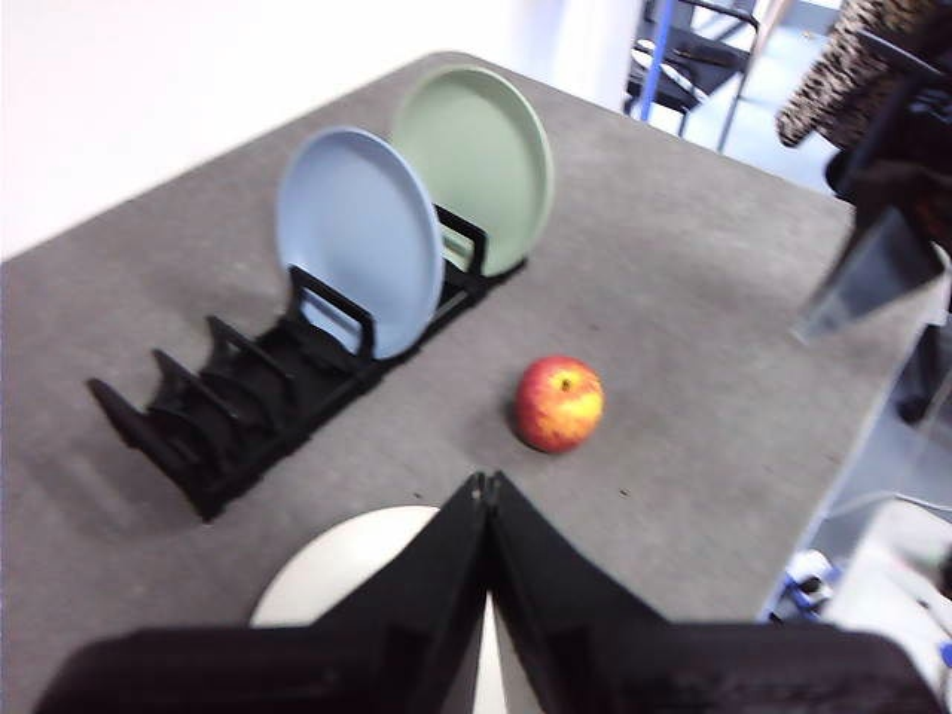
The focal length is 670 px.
How wide is the apple located at (560, 400) from the gripper's point of view?
Answer:
7.0 centimetres
What's the camera depth reading for the black plate rack located at (213, 427)?
Answer:
55.0 centimetres
How far away from the viewer does the apple located at (560, 400) sit?
Answer:
52.5 centimetres
